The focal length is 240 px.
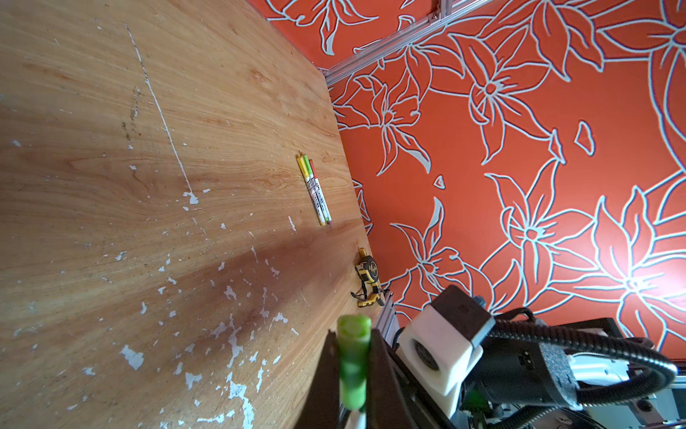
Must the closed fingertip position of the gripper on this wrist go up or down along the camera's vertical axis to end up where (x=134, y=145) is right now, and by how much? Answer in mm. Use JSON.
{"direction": "up", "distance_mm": 104}

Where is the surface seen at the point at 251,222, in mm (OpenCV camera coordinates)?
(-135, 21, 335)

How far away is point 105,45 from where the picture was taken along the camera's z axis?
0.737ft

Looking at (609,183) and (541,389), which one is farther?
(609,183)

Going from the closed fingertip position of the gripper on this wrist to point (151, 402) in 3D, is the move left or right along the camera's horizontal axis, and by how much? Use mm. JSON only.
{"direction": "left", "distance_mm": 156}

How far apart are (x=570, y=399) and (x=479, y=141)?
66.5 cm

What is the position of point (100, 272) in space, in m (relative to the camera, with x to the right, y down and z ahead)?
(-0.188, 0.047, 0.183)

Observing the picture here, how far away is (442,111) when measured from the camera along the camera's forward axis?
743mm

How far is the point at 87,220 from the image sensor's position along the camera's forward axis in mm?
183

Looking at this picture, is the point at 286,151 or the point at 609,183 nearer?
the point at 286,151

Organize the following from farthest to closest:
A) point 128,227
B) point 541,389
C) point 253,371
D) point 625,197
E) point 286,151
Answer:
1. point 625,197
2. point 286,151
3. point 253,371
4. point 128,227
5. point 541,389

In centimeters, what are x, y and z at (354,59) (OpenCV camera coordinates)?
(1.8, -45.4, 79.8)

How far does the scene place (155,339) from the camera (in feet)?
0.667

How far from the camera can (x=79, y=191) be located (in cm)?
18.3

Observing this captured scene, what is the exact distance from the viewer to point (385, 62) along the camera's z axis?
0.792 meters

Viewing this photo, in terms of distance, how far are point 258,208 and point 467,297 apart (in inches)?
11.56

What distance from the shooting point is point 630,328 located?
0.628 m

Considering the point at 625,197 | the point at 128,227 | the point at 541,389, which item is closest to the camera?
the point at 541,389

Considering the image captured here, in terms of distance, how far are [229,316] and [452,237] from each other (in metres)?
0.676

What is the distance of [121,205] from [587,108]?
942 mm

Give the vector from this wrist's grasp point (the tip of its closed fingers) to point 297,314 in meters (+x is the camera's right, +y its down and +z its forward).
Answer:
(-0.079, 0.104, 0.277)

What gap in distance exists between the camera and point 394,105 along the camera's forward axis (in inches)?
31.19

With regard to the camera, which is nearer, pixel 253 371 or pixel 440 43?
pixel 253 371

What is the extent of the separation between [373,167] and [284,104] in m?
0.406

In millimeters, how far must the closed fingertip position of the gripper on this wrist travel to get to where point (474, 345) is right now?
81

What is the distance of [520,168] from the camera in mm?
683

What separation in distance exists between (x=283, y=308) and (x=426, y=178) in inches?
23.27
